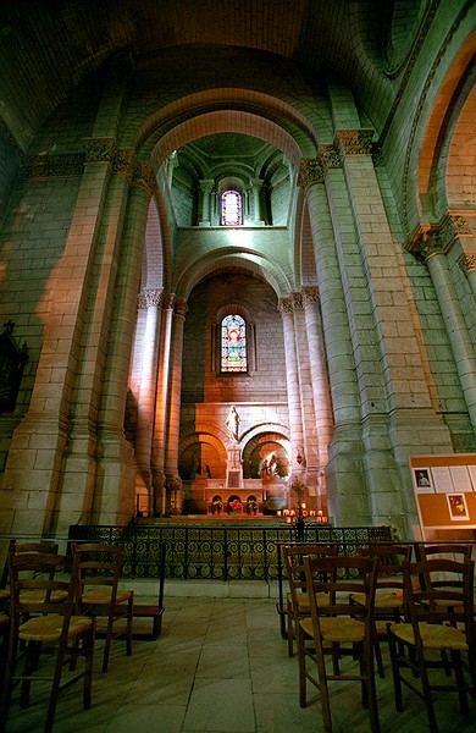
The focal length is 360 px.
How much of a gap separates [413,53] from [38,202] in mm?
8759

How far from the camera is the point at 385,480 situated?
19.1 ft

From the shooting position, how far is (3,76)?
28.2 ft

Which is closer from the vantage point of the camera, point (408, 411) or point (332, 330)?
point (408, 411)

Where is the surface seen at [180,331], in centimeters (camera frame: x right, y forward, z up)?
(-227, 1422, 136)

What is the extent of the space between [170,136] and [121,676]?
461 inches

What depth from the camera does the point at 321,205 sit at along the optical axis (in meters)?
8.79

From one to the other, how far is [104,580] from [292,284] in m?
13.2

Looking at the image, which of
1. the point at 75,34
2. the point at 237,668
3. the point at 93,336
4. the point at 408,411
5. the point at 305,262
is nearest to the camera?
the point at 237,668

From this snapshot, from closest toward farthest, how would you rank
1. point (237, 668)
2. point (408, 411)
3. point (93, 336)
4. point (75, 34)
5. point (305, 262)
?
1. point (237, 668)
2. point (408, 411)
3. point (93, 336)
4. point (75, 34)
5. point (305, 262)

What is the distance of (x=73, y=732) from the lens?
6.51ft

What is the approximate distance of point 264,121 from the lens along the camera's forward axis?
10516 millimetres

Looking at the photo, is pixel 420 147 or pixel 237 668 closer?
pixel 237 668

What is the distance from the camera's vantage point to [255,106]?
1056 cm

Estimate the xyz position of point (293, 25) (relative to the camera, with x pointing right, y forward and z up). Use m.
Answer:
(1.56, 10.23, 9.60)

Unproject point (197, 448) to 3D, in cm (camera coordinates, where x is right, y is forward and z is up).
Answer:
(-169, 1505, -341)

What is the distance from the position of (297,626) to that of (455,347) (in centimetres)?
583

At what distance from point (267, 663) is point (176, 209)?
16.9m

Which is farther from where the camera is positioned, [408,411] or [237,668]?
[408,411]

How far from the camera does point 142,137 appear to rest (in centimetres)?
967

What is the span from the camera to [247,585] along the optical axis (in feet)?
16.0

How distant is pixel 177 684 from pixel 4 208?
10.1m

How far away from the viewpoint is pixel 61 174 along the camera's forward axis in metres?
9.15
